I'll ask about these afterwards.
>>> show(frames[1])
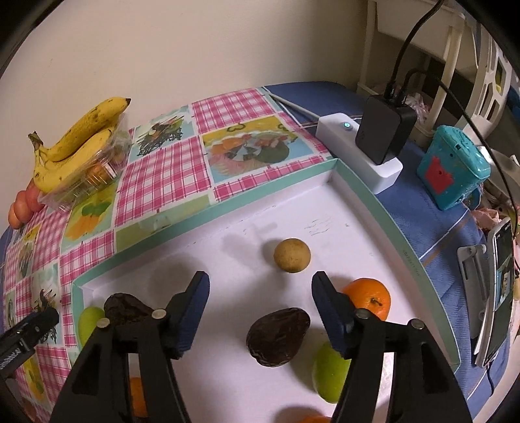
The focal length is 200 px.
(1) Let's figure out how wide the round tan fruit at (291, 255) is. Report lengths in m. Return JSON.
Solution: {"result_m": 0.026}
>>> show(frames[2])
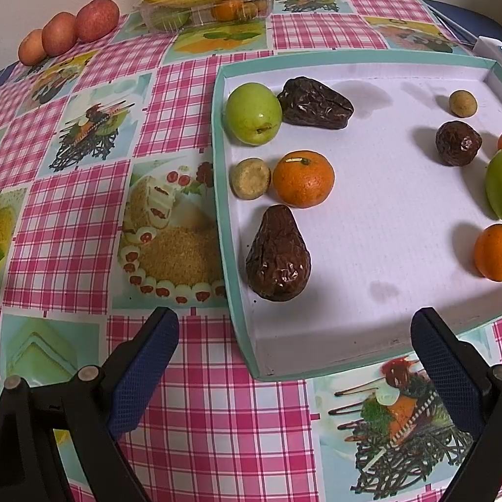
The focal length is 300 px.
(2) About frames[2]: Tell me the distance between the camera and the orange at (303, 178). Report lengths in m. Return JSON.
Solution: {"result_m": 0.167}
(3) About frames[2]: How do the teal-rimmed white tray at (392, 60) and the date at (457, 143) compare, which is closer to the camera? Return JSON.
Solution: {"result": "date"}
